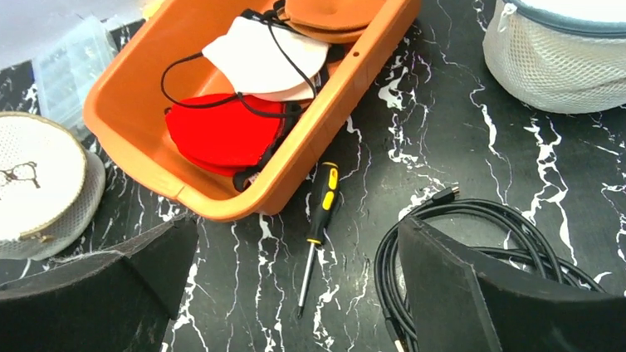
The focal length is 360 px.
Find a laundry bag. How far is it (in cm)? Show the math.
Location: (32, 177)
Edges: (32, 114), (32, 258)
Size in pixels = 258 - 114 = 144 px
Real size ≈ 18.0 cm
Distance from the camera = focal length × real size / size in pixels = 360 × 18.0 / 144 = 45.0 cm
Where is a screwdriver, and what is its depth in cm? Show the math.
Location: (324, 193)
Edges: (299, 318), (330, 163)
Size in pixels = √((330 - 299)² + (318 - 163)²) = 158 px
Real size ≈ 15.7 cm
Distance from the camera = focal length × real size / size in pixels = 360 × 15.7 / 158 = 35.8 cm
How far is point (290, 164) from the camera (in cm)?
29.5
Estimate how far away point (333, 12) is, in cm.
43.3
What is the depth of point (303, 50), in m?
0.429
